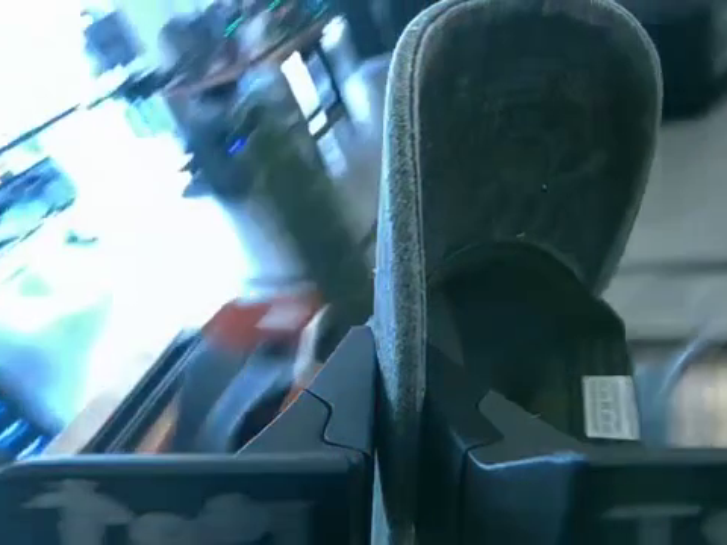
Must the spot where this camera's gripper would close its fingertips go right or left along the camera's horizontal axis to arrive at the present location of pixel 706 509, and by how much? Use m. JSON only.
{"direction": "right", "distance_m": 0.019}

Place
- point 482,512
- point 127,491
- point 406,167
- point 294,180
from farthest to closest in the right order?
point 294,180 → point 406,167 → point 482,512 → point 127,491

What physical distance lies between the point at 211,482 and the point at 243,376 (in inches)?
21.04

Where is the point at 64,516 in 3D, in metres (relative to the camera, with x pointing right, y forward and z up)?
(-0.022, 0.035, -0.018)

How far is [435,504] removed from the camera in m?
0.076

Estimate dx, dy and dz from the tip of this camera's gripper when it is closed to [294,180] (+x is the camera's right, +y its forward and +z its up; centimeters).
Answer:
(-6.2, 28.4, 9.2)

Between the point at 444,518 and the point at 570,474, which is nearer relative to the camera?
the point at 570,474

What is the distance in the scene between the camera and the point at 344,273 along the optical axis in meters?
0.422

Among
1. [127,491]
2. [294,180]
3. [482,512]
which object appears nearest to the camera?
[127,491]

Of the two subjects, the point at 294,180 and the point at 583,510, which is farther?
the point at 294,180

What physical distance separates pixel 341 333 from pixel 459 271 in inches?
12.95

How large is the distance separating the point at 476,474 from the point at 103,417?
2.663ft

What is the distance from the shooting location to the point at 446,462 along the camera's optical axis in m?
0.070

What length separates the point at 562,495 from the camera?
0.041m

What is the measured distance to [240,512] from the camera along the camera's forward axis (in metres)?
0.035

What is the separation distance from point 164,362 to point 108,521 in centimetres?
82.1

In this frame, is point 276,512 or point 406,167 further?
point 406,167

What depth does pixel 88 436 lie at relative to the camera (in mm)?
702

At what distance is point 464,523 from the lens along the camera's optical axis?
0.064 metres

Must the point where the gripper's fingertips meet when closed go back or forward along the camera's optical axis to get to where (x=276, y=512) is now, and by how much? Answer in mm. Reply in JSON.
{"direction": "back", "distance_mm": 74}

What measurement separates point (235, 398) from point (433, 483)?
475mm

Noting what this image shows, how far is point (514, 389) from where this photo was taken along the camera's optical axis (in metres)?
0.159

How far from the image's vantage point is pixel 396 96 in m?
0.092

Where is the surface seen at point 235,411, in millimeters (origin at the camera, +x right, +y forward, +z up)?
(-132, 499, -142)

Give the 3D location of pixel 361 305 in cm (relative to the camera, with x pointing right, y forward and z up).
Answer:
(-0.3, 43.8, -2.9)

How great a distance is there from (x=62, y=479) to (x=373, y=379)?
0.051 meters

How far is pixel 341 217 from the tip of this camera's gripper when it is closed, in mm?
310
